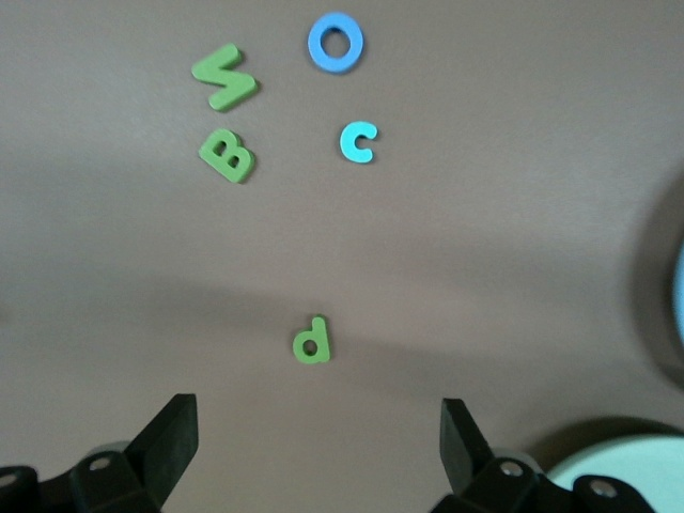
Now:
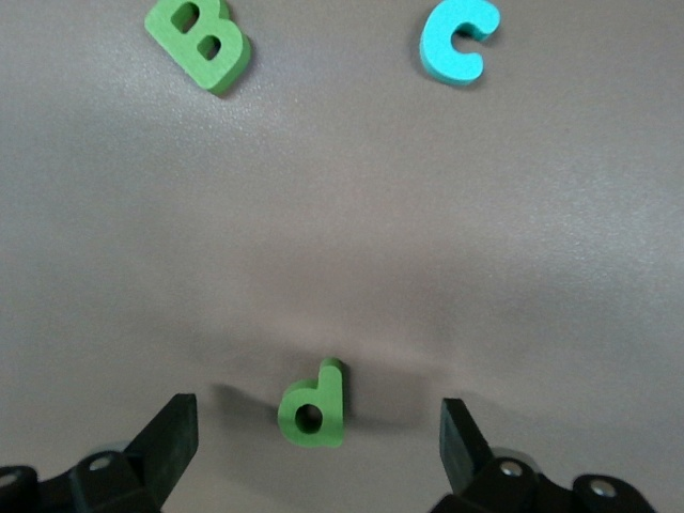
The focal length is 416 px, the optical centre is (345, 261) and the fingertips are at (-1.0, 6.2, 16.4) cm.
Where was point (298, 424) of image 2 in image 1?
[304, 351]
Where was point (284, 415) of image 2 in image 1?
[296, 347]
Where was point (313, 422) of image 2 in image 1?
[312, 349]
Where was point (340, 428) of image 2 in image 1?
[328, 350]
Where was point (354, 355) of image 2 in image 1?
[329, 310]
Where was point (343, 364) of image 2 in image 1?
[325, 317]
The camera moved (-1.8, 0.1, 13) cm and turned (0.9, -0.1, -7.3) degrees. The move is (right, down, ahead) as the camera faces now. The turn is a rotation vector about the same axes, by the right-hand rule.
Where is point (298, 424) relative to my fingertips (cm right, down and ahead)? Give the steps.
In image 1: (304, 351)
Lens distortion: small
With the camera's turn undone = (304, 351) rotated by (-0.9, 0.1, 7.3) degrees = (293, 352)
Disparity in y = 352 − 424 = -72 px
Pixels from centre = 352 − 261 = 91 px
Depth = (focal length × move down − pixels from centre × move ahead) / disparity = (416 × 0.1 − 91 × 13) / (-72) = (41.6 − 1183) / (-72) = -1141.4 / (-72) = 15.9 cm
Right of the camera = (x − centre x) × depth / focal length = (298 − 345) × 15.9 / 416 = -1.8 cm
Down from the camera = (y − centre y) × depth / focal length = (424 − 261) × 15.9 / 416 = 6.2 cm
From the fingertips = (right, down, depth) − fingertips = (-1.8, 6.2, 15.9) − (-1.0, 6.2, 16.4) = (-0.8, 0.0, -0.5) cm
Is that point where the fingertips would close? yes
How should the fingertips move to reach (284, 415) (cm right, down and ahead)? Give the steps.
In image 1: (296, 347)
Lens distortion: small
With the camera's turn undone = (296, 347) rotated by (-0.9, 0.1, 7.3) degrees = (286, 347)
Disparity in y = 347 − 415 = -68 px
Pixels from centre = 347 − 261 = 86 px
Depth = (focal length × move down − pixels from centre × move ahead) / disparity = (416 × 0.1 − 86 × 13) / (-68) = (41.6 − 1118) / (-68) = -1076.4 / (-68) = 15.8 cm
Right of the camera = (x − centre x) × depth / focal length = (284 − 345) × 15.8 / 416 = -2.3 cm
Down from the camera = (y − centre y) × depth / focal length = (415 − 261) × 15.8 / 416 = 5.8 cm
From the fingertips = (right, down, depth) − fingertips = (-2.3, 5.8, 15.8) − (-1.0, 6.2, 16.4) = (-1.3, -0.4, -0.6) cm
Is that point where the fingertips would close? yes
